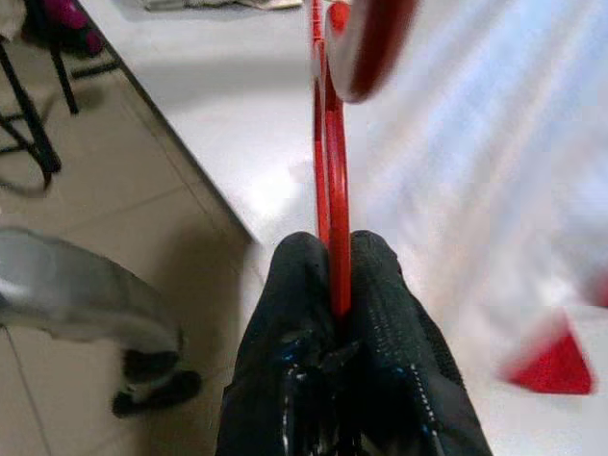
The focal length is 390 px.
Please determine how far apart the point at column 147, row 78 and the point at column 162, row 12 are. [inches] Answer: 4.6
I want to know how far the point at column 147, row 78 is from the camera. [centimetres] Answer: 37.0
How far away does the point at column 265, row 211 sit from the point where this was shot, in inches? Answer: 12.2
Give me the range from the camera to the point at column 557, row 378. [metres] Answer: 0.267
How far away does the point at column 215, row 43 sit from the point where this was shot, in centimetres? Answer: 42.3
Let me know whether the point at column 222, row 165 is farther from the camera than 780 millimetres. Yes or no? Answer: no
